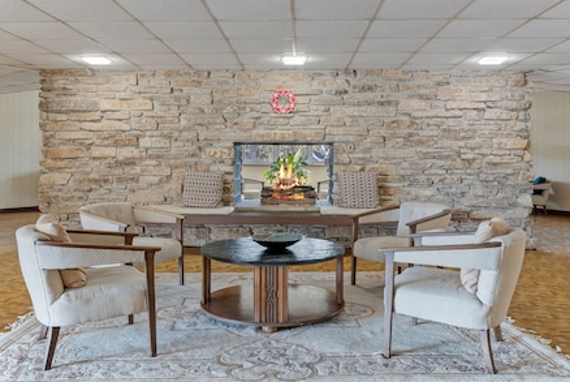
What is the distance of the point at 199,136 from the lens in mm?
7002

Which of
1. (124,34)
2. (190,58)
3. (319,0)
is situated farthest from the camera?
(190,58)

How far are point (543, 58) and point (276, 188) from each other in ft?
12.2

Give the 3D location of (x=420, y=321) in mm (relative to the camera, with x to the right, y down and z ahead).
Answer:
(1058, 1008, 3960)

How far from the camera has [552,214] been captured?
35.4 ft

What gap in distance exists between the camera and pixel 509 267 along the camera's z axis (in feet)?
10.1

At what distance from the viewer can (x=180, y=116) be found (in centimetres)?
697

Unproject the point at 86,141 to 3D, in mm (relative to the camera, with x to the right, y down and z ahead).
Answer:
(-2775, -696, 6991)

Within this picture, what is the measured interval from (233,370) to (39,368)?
46.4 inches

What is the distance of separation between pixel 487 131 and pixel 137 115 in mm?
4898

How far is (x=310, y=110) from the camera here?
6.92 m

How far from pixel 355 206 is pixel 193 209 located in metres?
2.20

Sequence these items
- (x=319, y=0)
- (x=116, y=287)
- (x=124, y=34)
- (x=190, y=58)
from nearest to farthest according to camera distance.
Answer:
(x=116, y=287), (x=319, y=0), (x=124, y=34), (x=190, y=58)

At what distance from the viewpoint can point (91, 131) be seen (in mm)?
6982

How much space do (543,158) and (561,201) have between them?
0.99 metres

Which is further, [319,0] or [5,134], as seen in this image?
[5,134]

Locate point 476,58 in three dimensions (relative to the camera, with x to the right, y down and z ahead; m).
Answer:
(2.31, -1.60, 5.95)

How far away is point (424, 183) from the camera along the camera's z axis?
7019 millimetres

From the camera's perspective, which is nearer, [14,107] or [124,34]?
[124,34]

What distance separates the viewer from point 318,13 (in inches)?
163

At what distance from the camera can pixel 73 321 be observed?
3.08 m

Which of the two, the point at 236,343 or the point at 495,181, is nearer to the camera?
the point at 236,343

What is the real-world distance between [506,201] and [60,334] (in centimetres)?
586
